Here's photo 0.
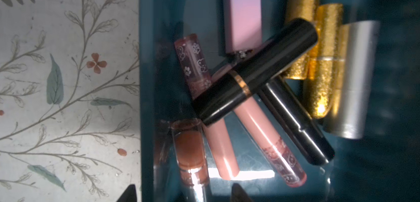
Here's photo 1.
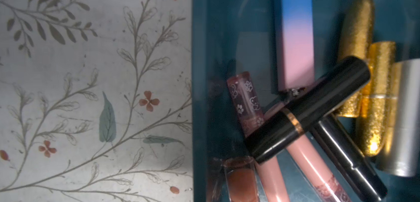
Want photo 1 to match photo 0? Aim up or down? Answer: down
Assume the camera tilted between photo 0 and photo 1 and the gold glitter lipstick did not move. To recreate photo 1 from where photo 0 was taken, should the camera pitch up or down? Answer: up
